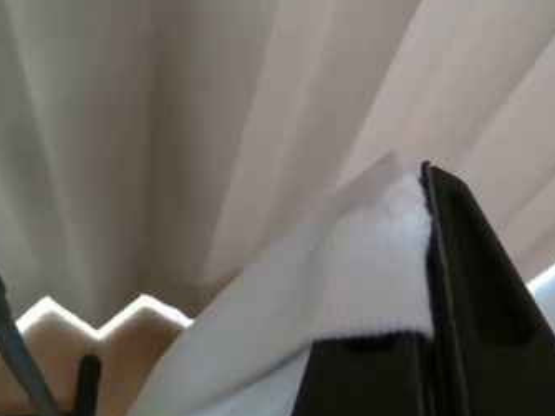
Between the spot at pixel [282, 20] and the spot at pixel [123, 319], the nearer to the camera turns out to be the spot at pixel [282, 20].
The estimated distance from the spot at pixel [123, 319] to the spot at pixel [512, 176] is 92.8 cm.
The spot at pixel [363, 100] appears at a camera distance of 71.4 cm.
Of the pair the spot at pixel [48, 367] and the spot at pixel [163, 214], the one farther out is the spot at pixel [48, 367].
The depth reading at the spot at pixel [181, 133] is 79.9 cm.
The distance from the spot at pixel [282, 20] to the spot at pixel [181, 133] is 25.8 cm.
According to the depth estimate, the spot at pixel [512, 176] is 90.1 cm from the camera.
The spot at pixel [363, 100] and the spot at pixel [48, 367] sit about 92.4 cm from each other.
